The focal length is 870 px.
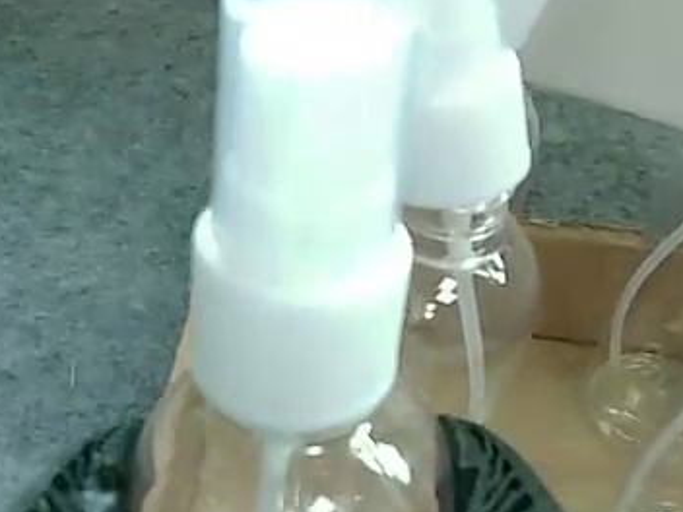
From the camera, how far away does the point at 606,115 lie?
0.342 metres

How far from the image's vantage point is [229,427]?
9.4cm

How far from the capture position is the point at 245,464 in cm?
9.5

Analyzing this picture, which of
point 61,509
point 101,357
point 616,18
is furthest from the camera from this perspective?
point 616,18

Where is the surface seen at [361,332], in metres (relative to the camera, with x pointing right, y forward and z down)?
(0.002, 0.085, 0.007)

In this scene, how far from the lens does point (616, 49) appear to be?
341 millimetres

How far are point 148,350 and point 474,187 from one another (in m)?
0.134

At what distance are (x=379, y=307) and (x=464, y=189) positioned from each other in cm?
5.6

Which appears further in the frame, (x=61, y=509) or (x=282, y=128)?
(x=61, y=509)

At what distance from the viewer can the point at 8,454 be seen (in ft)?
0.699

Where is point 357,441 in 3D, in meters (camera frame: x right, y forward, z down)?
(0.002, 0.096, 0.020)

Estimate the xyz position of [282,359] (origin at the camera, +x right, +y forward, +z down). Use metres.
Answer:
(-0.006, 0.084, 0.010)

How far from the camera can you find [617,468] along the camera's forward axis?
0.743 feet

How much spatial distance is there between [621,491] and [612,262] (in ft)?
0.195

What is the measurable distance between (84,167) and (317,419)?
226mm

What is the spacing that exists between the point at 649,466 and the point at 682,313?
4.7 centimetres

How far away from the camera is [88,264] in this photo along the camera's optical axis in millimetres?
262

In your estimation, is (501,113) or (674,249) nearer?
(501,113)

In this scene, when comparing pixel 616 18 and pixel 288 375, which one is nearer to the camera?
pixel 288 375

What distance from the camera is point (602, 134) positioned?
33.3 cm

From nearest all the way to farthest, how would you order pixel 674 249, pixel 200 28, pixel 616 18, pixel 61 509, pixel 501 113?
pixel 61 509 → pixel 501 113 → pixel 674 249 → pixel 616 18 → pixel 200 28

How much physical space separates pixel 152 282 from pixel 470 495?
0.173 meters

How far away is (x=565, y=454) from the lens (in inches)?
8.97
